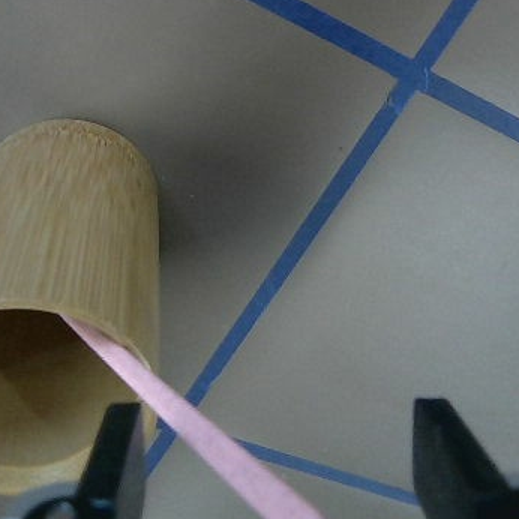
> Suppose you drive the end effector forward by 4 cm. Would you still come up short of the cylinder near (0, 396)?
Yes.
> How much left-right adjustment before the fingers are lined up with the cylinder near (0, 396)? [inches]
Something like 4 in to the left.
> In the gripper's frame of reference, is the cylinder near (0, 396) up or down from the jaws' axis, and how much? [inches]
It's 1 in down in the gripper's frame.
